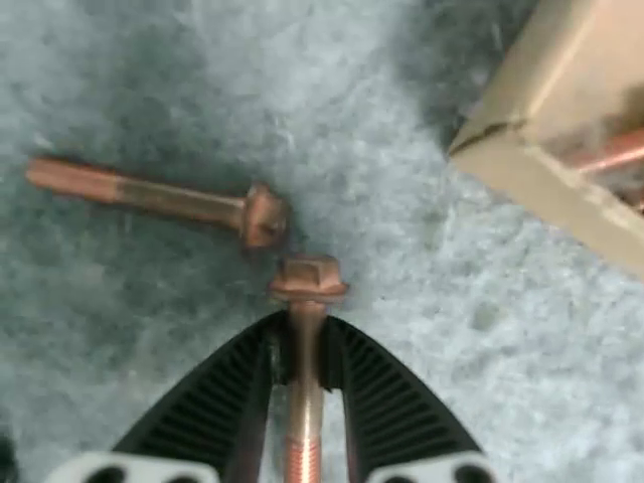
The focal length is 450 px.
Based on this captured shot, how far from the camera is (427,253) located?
0.439 feet

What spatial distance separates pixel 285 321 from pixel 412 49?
0.086m

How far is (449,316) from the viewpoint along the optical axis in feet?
0.440

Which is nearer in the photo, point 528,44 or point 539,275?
point 528,44

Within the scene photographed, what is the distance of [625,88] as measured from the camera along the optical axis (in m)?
0.133

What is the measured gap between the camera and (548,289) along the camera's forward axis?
13.5cm

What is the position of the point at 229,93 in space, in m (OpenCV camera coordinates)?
(-0.030, -0.043, 0.132)

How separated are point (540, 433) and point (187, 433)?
0.343 feet

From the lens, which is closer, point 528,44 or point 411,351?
point 528,44

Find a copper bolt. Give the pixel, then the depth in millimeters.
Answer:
(304, 292), 116 millimeters

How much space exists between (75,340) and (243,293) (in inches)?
1.98

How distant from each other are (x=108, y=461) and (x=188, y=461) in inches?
0.52

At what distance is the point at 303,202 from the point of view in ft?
0.437

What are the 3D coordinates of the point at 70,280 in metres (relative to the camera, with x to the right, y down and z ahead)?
(-0.077, 0.011, 0.133)

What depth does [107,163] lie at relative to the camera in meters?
0.132

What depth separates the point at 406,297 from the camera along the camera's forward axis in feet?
0.439

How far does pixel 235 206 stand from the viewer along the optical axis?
0.124 m

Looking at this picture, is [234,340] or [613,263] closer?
[234,340]
